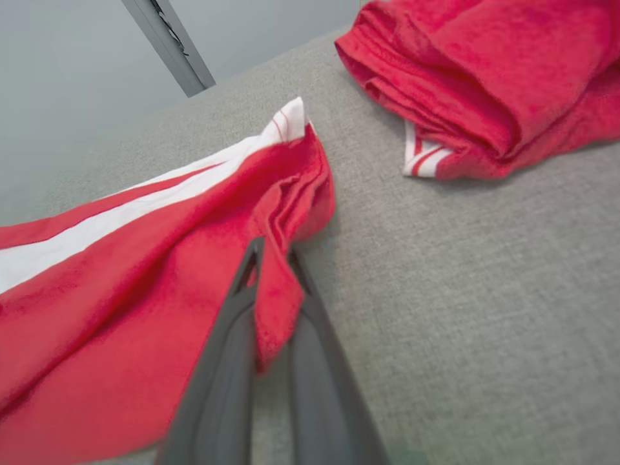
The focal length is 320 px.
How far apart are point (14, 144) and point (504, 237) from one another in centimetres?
86.4

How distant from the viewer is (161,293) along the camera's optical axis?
14.1 centimetres

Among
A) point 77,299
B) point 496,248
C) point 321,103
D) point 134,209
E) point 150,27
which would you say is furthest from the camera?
point 150,27

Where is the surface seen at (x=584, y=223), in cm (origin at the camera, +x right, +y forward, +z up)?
(9.8, 12.1, 0.3)

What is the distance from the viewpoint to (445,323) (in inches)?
4.47

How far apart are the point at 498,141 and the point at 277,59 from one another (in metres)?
0.247

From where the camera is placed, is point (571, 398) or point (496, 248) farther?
point (496, 248)

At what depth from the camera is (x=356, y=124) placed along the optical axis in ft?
0.612

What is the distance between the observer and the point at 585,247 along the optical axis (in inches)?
4.57

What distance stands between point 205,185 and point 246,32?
1.550ft

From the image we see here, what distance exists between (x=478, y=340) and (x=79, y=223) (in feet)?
0.733

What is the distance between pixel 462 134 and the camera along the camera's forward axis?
0.135 m

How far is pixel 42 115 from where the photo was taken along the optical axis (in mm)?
564

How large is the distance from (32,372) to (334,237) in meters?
0.145

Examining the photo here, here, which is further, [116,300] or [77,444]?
[116,300]

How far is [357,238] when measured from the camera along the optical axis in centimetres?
14.1

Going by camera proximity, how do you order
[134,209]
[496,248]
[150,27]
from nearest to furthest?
[496,248] < [134,209] < [150,27]

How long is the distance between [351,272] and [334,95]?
0.135m

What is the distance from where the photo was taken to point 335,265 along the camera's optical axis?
0.136 m

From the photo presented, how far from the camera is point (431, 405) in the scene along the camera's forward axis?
102 mm

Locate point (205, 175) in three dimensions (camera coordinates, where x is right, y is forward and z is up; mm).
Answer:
(-63, 187, 35)

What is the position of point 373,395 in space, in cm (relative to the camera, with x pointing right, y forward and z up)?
(2.1, 10.6, -5.3)

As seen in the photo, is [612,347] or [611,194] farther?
[611,194]
